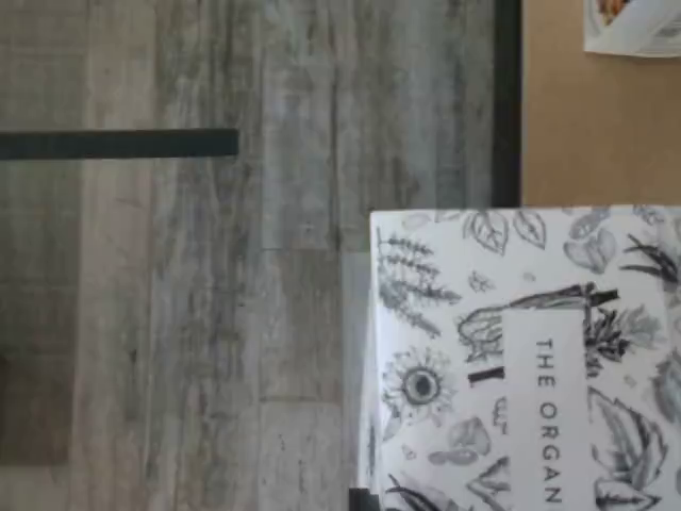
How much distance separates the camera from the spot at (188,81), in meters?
I'd estimate 0.427 m.
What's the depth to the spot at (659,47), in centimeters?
Its depth is about 33.2 cm.
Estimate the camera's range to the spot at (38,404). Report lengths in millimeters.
Around 413 mm.
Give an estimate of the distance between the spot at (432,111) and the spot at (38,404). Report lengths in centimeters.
That's roughly 31.7 cm.
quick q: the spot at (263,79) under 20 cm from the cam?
nope
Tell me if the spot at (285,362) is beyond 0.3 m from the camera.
yep
